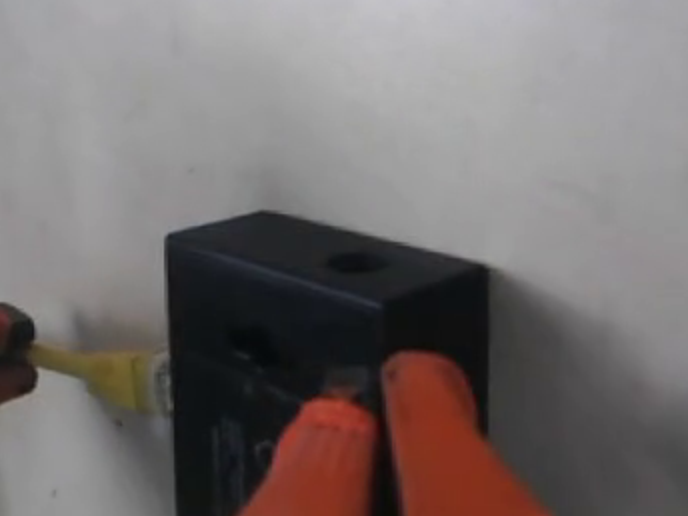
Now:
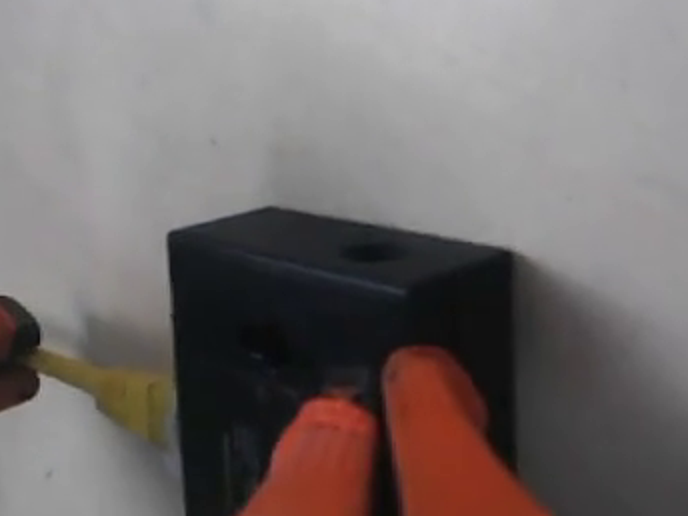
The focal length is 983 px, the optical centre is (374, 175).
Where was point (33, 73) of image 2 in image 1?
[29, 113]
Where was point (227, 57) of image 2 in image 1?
[199, 91]
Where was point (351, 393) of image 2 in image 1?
on the gripper
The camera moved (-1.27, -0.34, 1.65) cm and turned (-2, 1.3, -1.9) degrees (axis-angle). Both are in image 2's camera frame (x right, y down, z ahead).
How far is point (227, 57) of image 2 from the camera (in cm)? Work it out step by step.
Match in image 1: (199, 91)
Lens distortion: small
With the camera's turn undone = (199, 91) rotated by (2, -1.3, 1.9) degrees = (179, 50)
Parallax in x = 179 - 227 = -48 px
Pixels from centre = 179 - 374 = -195 px
Depth = (focal length * move right - pixels from centre * move ahead) / parallax = (983 * (-1.27) - (-195) * 1.65) / (-48) = (-1248.41 - (-321.75)) / (-48) = -926.66 / (-48) = 19.3 cm
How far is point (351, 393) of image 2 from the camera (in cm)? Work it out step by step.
Match in image 1: it moves with the camera, so can't triangulate
Estimated depth ~ 10.8 cm
